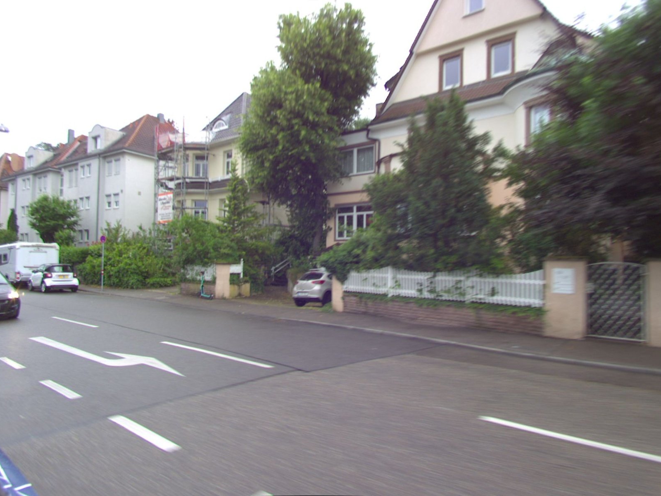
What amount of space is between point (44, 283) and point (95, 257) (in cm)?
678

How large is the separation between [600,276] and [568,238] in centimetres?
329

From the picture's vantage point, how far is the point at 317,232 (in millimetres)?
23615

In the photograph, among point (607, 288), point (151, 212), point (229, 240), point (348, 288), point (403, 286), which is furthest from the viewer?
point (151, 212)

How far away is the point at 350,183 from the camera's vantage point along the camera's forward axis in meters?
22.8

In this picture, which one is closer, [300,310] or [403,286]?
[403,286]

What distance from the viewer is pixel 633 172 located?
7591 millimetres

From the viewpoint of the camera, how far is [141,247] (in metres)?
25.7

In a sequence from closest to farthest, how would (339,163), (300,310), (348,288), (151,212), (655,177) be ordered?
(655,177)
(348,288)
(300,310)
(339,163)
(151,212)

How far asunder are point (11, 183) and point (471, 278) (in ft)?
175

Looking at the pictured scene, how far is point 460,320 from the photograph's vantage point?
11.0 metres

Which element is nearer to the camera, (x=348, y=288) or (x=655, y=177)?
(x=655, y=177)

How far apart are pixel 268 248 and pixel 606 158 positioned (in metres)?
15.9

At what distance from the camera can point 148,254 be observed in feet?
88.2

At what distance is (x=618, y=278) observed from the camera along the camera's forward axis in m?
8.82

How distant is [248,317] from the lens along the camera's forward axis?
14187 mm

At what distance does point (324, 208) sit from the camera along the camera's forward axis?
78.5 ft

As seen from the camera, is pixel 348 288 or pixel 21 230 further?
pixel 21 230

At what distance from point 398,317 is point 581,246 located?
575 centimetres

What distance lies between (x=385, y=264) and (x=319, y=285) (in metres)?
4.17

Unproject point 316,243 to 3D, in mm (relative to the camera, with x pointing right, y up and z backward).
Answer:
(-951, 300, -27157)

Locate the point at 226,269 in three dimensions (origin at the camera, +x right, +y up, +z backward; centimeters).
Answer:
(-474, -94, -1861)

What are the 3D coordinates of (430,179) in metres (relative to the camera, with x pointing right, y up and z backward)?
(2.62, 1.73, -10.86)
